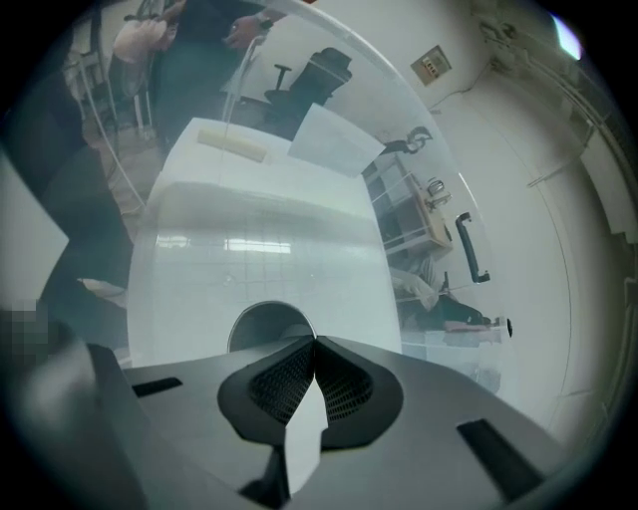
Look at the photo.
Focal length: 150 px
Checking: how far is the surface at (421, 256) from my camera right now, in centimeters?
Approximately 37.1 centimeters
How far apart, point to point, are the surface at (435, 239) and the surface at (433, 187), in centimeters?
Approximately 14.1 centimeters
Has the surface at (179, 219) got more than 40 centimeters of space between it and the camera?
No
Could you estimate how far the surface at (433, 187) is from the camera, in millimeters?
Approximately 326 millimeters
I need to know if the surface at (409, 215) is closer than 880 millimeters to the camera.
Yes
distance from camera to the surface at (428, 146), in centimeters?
Approximately 25.6 centimeters
